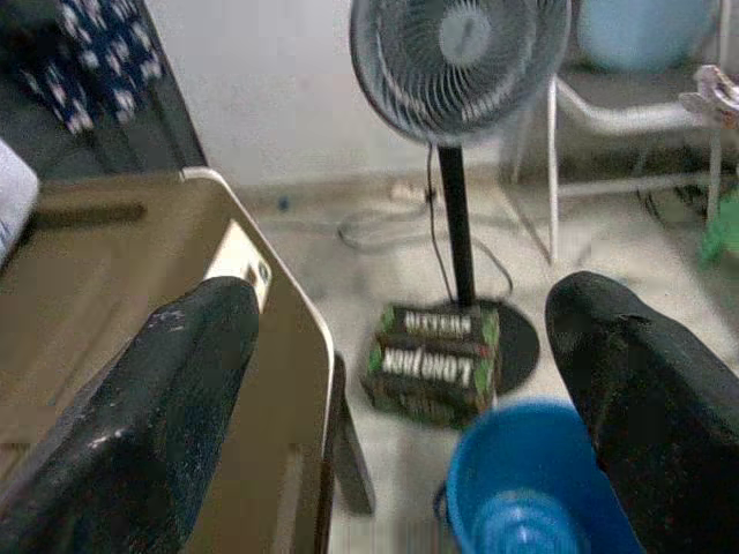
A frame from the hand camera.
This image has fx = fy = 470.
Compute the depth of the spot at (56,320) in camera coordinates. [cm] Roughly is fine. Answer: Approximately 23 centimetres.
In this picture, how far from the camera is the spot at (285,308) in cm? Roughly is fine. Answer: Approximately 35 centimetres.
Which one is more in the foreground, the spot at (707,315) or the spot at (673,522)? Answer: The spot at (673,522).
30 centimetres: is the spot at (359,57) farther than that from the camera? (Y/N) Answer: Y.
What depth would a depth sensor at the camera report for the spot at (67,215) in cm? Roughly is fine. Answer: Approximately 30 centimetres.
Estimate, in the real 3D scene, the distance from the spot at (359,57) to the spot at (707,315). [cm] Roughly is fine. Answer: Approximately 95 centimetres.
